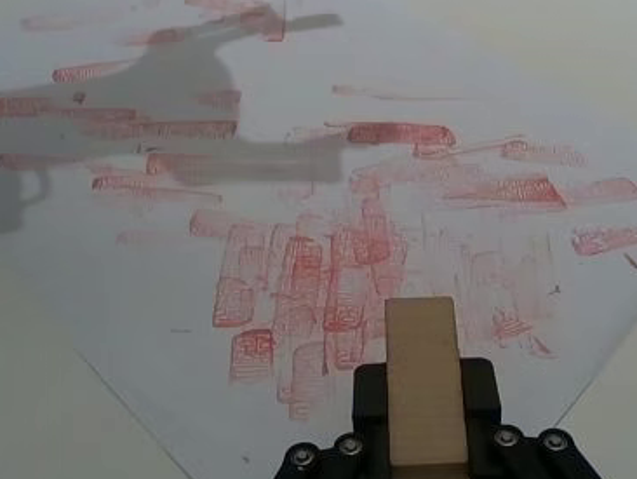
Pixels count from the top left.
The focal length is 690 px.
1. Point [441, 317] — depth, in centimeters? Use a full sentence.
From where the picture was taken, point [441, 317] is about 16.3 cm away.
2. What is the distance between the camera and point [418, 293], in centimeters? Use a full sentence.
Looking through the camera, point [418, 293] is about 21.7 cm away.
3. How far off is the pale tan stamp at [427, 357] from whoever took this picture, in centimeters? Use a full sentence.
Along the camera's viewing axis, the pale tan stamp at [427, 357] is 15.7 cm out.
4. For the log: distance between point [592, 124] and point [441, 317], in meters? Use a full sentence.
Point [592, 124] and point [441, 317] are 0.145 m apart.
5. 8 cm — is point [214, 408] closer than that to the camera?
No
